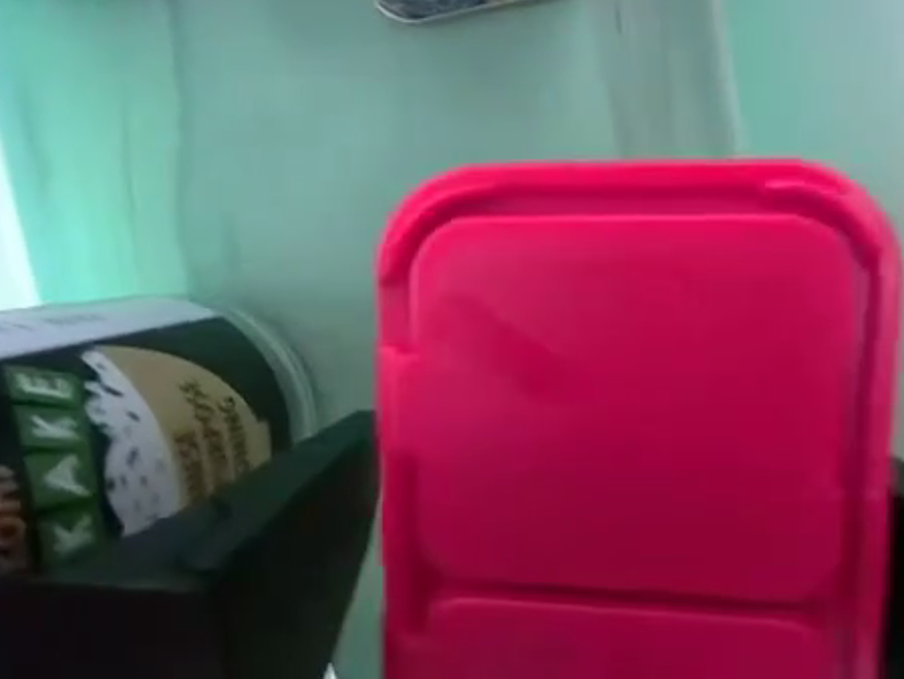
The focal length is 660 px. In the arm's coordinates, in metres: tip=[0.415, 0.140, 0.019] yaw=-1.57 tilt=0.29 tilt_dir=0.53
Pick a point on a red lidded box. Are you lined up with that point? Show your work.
Red lidded box: at (633, 357)
Spot straight below the gripper: (577, 436)
Error right in the image ~ 0.009 m
Error up in the image ~ 0.019 m
Image right, in the arm's axes = (cos(yaw), sin(yaw)) = (cos(-1.57), sin(-1.57)) = (0.001, -1.000)
Image up, in the arm's axes = (-sin(yaw), cos(yaw)) = (1.000, 0.001)
Move = error right * image right + error up * image up = 0.009 * (0.001, -1.000) + 0.019 * (1.000, 0.001) = (0.019, -0.009) m
New position = tip + move = (0.415, 0.140) + (0.019, -0.009) = (0.434, 0.131) m
Length of the move = sqrt(0.019**2 + (-0.009)**2) = 0.021 m
Lined up (within 0.02 m)? 0.021 >= 0.02, so no
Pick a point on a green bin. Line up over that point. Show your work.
Green bin: at (532, 93)
Spot straight below the gripper: (577, 436)
Error right in the image ~ -0.012 m
Error up in the image ~ 0.064 m
Image right, in the arm's axes = (cos(yaw), sin(yaw)) = (cos(-1.57), sin(-1.57)) = (0.001, -1.000)
Image up, in the arm's axes = (-sin(yaw), cos(yaw)) = (1.000, 0.001)
Move = error right * image right + error up * image up = -0.012 * (0.001, -1.000) + 0.064 * (1.000, 0.001) = (0.064, 0.012) m
New position = tip + move = (0.415, 0.140) + (0.064, 0.012) = (0.479, 0.152) m
Length of the move = sqrt(0.064**2 + 0.012**2) = 0.065 m
Lined up before moving (within 0.02 m)? 0.065 >= 0.02, so no
